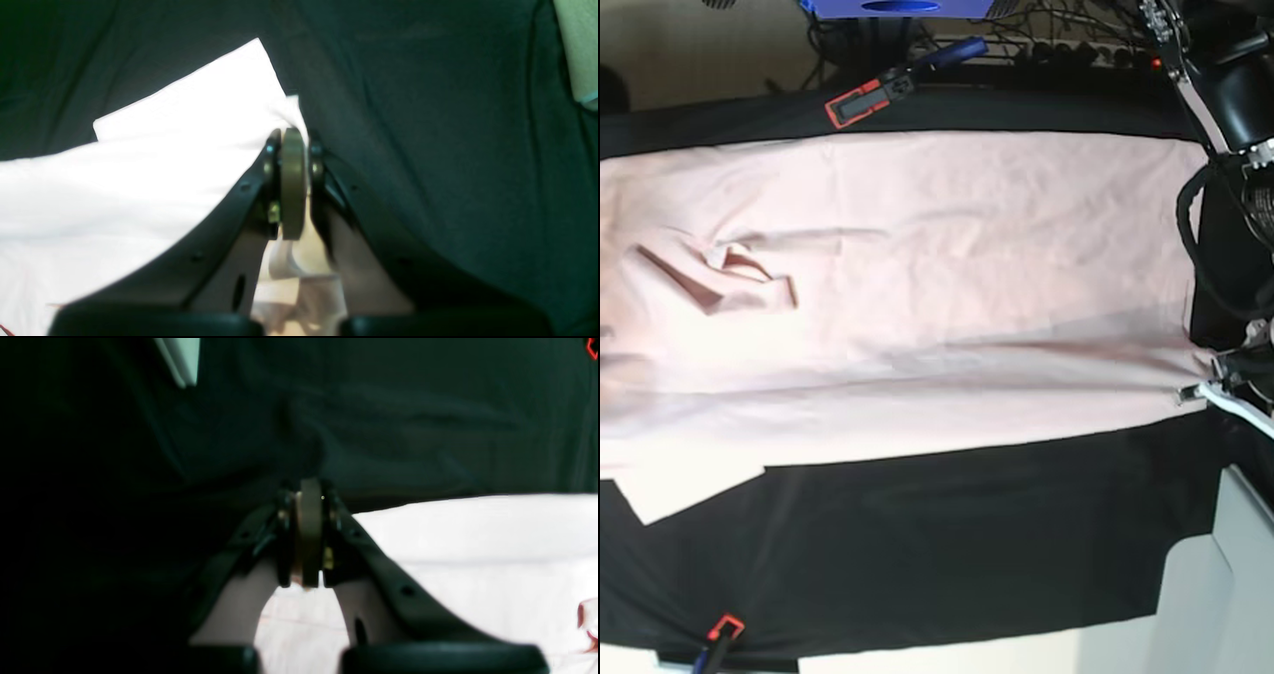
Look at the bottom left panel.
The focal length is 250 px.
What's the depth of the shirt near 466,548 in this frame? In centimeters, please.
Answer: around 27.9 centimeters
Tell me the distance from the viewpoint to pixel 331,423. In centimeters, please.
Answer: around 28.2 centimeters
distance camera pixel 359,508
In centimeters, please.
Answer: around 27.1 centimeters
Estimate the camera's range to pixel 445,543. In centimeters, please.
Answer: around 27.8 centimeters
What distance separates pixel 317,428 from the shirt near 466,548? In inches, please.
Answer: around 8.3 inches
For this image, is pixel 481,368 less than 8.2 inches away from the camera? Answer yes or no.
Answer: no
